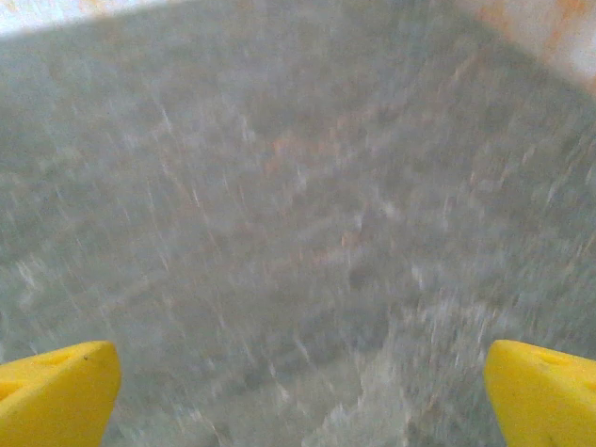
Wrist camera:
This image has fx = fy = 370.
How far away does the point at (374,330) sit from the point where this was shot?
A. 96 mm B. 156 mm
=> B. 156 mm
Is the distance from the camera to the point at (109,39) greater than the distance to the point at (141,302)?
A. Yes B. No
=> A. Yes
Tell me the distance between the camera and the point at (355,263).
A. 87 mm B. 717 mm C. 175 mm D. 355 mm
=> C. 175 mm
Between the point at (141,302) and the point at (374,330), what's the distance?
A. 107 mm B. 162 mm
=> A. 107 mm
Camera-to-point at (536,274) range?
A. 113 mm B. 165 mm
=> B. 165 mm
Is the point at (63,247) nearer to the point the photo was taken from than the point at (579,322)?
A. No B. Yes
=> A. No
